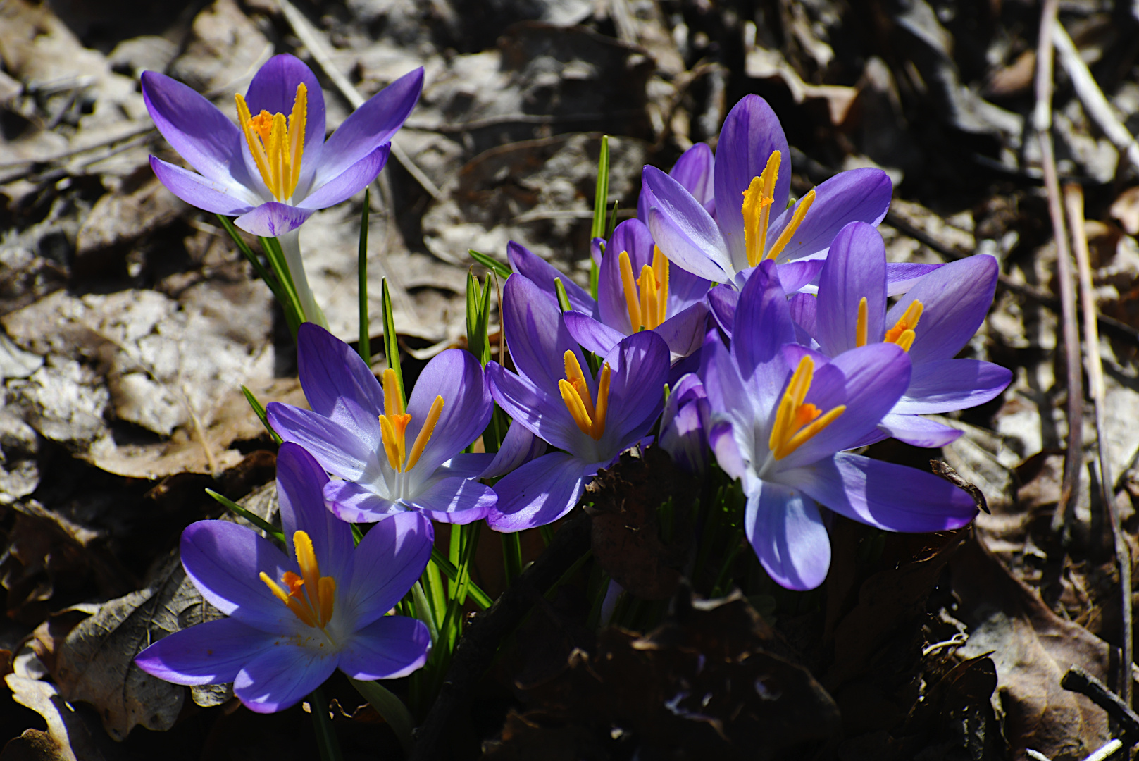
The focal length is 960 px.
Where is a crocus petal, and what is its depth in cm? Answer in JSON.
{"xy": [884, 495], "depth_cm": 17.4}
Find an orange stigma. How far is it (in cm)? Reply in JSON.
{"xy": [277, 142], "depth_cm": 21.8}
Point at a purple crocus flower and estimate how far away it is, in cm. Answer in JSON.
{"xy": [811, 437], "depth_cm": 17.8}
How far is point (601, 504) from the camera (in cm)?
18.0
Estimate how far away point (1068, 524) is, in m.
0.292
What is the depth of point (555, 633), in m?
0.186
